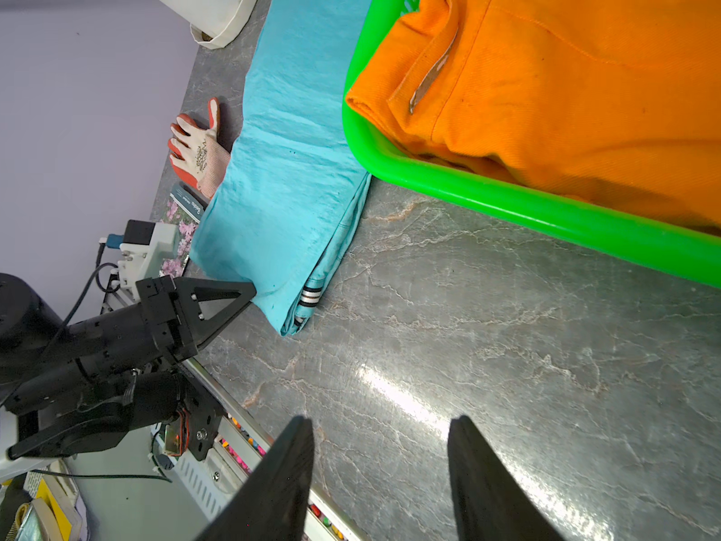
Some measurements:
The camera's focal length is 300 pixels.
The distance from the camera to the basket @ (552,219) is 14 centimeters.
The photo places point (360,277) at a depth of 30 centimeters.
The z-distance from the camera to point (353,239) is 31 centimeters.
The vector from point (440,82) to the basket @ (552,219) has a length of 12 centimeters.
